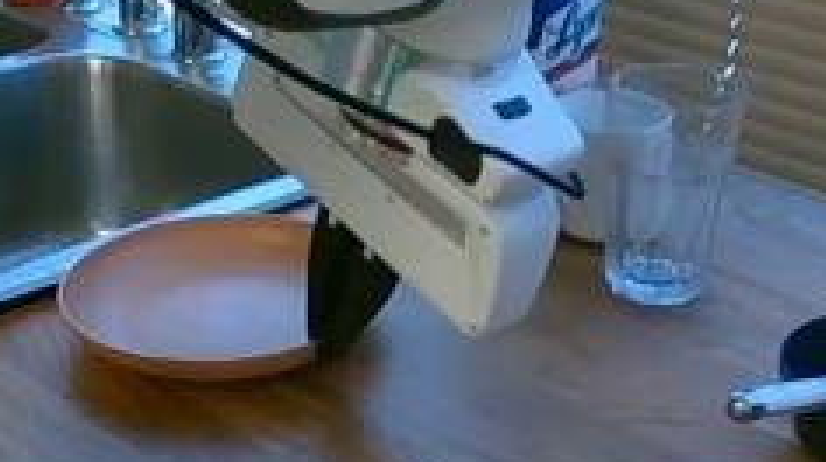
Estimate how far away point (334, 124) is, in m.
0.674
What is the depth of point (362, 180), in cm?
66.9
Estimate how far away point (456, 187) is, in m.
0.612
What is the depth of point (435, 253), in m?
0.649
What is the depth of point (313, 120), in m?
0.680
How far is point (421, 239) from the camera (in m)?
0.653
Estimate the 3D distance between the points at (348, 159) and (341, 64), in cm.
6.3
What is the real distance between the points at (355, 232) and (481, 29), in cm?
14.5
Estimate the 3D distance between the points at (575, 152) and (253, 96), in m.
0.185
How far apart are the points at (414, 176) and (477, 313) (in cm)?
7.1
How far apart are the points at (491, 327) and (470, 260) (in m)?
0.032
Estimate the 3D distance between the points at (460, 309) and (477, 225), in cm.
4.7
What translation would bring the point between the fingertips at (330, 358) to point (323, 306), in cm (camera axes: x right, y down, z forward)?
-0.2, -2.7, -2.9
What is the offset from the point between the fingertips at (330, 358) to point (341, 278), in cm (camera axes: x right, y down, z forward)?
0.8, -4.1, -4.6
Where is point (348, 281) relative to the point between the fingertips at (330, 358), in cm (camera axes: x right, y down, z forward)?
1.2, -3.8, -5.0
